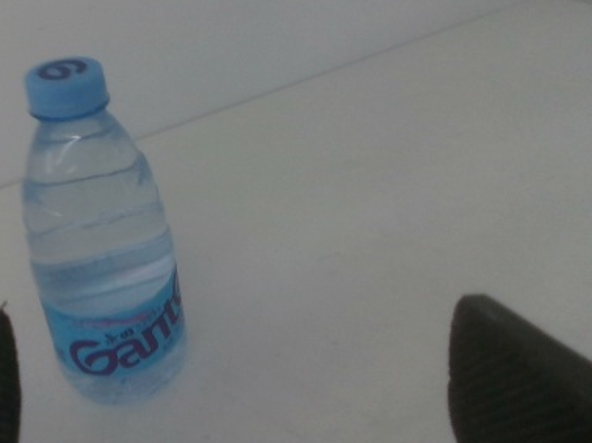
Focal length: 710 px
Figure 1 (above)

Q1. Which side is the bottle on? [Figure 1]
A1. left

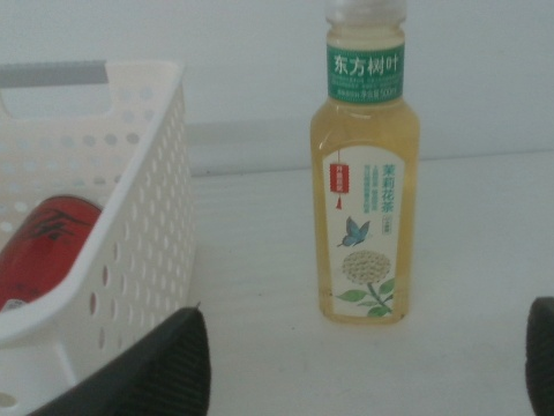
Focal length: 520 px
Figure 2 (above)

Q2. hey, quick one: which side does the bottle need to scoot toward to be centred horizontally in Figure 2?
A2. left

